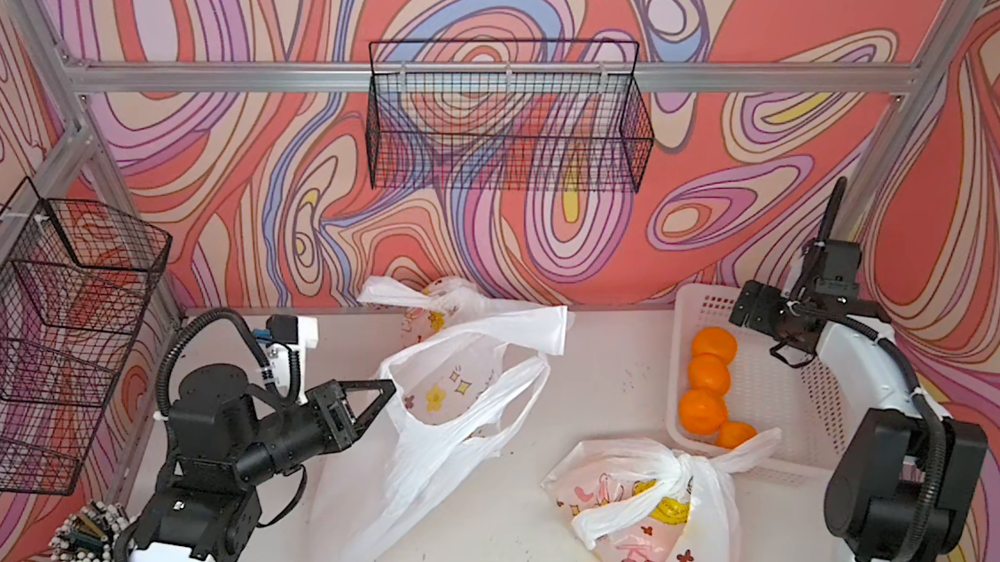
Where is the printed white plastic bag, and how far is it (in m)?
(666, 521), 0.832 m
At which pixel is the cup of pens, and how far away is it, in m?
(85, 537), 0.771 m
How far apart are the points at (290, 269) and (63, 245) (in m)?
0.386
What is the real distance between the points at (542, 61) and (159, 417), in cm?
72.2
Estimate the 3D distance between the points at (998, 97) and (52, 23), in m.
1.208
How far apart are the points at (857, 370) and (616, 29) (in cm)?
56.1
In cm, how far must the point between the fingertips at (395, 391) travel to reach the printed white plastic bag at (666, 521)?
39.8
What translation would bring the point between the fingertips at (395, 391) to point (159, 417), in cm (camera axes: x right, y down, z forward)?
-17.7, 1.7, -16.8
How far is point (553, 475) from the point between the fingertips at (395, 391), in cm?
38.3
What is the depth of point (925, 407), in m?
0.582
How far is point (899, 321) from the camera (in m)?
0.979
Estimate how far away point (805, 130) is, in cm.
99.8
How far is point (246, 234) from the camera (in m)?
1.137
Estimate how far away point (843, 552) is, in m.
0.600
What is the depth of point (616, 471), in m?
0.836
